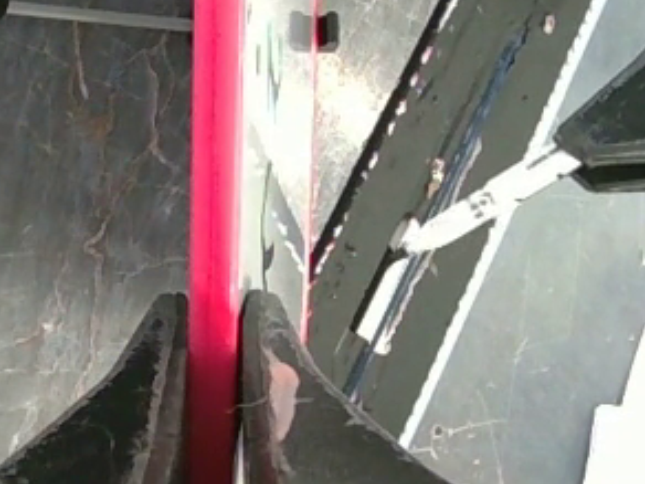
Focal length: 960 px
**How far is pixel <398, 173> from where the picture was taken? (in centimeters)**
49.9 cm

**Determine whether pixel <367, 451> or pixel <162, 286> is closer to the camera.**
Pixel <367, 451>

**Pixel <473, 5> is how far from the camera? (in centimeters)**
52.7 cm

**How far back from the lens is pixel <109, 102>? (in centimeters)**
35.6 cm

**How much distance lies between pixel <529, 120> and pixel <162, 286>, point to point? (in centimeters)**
28.3 cm

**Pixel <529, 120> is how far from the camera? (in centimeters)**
58.2 cm

